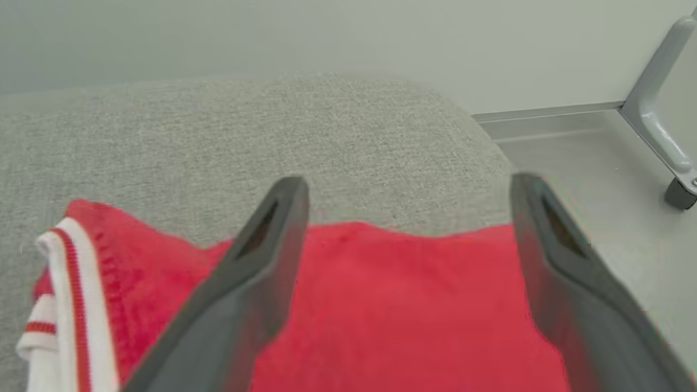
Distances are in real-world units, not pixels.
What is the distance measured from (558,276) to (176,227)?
17.5 centimetres

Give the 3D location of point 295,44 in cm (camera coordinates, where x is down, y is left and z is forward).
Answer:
(-17.8, 6.1, 59.9)

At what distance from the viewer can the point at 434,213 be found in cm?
25.6

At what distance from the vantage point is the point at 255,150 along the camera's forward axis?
266mm

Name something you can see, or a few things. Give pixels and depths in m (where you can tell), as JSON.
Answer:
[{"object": "garment", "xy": [401, 372], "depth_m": 0.165}, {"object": "caster leg", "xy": [677, 188]}]

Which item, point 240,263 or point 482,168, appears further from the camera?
point 482,168

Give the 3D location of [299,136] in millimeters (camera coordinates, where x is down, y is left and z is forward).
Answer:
(-32, 26, 280)

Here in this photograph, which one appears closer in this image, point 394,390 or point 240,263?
point 240,263

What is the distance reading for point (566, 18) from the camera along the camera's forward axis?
68.4 centimetres

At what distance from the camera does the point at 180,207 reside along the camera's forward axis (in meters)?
0.231

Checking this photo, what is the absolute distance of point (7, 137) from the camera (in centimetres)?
25.1

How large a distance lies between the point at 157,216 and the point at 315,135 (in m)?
0.095

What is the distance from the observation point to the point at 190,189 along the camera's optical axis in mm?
239

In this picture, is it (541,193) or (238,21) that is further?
(238,21)

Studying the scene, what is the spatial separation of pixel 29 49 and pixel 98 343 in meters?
0.471

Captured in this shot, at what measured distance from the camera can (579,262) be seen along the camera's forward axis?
0.270 feet

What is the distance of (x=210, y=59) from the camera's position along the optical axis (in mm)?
582

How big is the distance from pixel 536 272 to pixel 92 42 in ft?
1.821
